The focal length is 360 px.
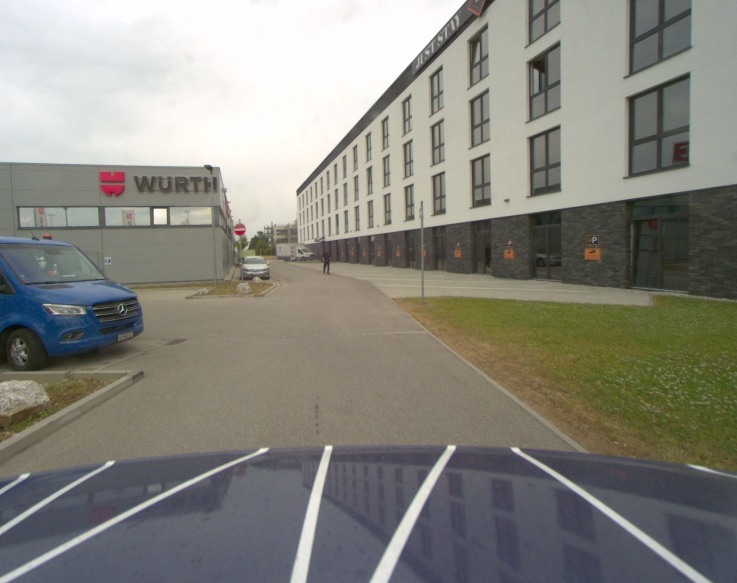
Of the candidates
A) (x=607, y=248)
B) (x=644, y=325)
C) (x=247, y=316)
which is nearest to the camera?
(x=644, y=325)

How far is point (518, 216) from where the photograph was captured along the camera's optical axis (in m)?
16.8

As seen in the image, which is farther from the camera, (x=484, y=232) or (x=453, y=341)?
(x=484, y=232)

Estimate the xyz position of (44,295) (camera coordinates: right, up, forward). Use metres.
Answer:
(-5.18, -0.08, 5.29)

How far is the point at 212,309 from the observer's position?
11588mm

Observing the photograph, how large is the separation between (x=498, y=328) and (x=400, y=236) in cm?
2126

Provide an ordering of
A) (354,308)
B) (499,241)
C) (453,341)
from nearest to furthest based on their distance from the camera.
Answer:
1. (453,341)
2. (354,308)
3. (499,241)

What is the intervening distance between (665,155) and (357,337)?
11.0 m

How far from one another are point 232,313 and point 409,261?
18.9 meters

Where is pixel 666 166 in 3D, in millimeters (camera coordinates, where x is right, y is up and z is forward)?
(8811, 3774, 11668)

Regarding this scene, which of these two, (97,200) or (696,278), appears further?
(97,200)

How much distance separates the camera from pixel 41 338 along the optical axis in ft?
16.4

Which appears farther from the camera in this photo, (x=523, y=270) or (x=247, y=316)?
(x=523, y=270)

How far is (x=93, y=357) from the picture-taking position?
5451mm

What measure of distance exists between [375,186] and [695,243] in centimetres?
2507

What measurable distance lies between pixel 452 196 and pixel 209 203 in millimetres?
14087

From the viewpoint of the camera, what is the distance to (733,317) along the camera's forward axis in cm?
871

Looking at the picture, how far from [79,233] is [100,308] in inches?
650

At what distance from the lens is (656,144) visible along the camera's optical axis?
11790 millimetres

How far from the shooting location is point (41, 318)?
197 inches

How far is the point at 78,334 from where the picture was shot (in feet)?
17.2

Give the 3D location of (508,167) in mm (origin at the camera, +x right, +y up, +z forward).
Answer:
(6326, 5714, 17093)

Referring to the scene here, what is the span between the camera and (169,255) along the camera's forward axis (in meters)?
19.2
